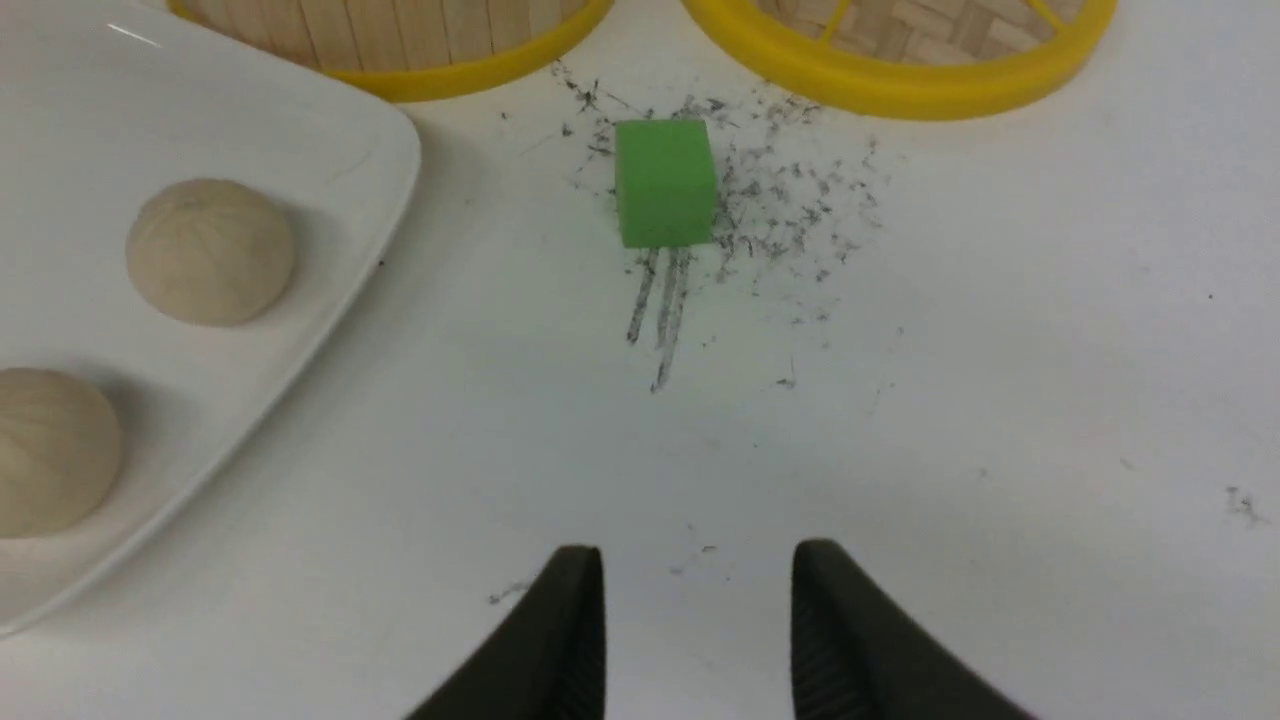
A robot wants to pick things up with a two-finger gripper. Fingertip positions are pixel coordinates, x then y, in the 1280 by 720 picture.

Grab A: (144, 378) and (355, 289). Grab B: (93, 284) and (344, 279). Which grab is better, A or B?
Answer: B

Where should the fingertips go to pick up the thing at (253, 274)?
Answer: [[154, 349], [293, 201]]

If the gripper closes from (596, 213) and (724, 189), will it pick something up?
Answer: Yes

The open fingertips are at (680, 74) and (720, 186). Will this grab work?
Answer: No

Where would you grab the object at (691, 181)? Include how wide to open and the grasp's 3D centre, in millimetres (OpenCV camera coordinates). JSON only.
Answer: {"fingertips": [[590, 202], [731, 199]], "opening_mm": 56, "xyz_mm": [1, -70, 359]}

